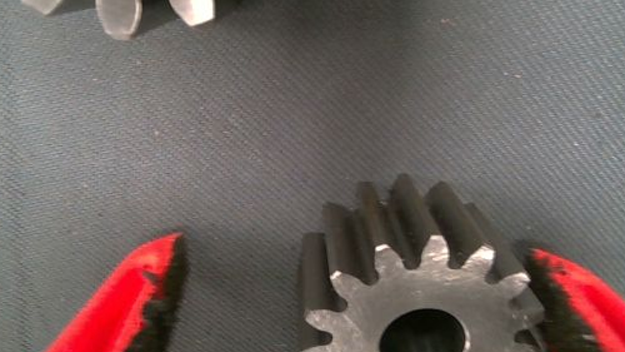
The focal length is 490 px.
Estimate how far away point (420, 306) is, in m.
0.081
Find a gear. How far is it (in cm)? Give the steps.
Position in the image: (400, 271)
Edges: (301, 305), (540, 305)
Size in pixels = 540 - 301 = 239 px
True size ≈ 4.1 cm
Distance = focal length * true size / size in pixels = 490 * 4.1 / 239 = 8.4 cm
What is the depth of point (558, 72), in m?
0.094
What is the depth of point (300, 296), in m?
0.089
